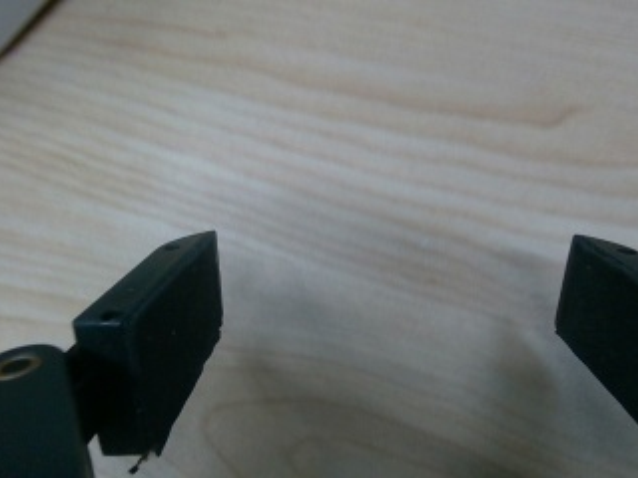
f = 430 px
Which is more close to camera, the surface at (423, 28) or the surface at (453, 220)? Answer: the surface at (453, 220)
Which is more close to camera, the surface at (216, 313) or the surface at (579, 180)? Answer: the surface at (216, 313)
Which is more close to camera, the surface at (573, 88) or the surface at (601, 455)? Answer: the surface at (601, 455)
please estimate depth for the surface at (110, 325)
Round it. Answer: 6 centimetres
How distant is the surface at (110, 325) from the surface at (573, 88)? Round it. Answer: 16 centimetres
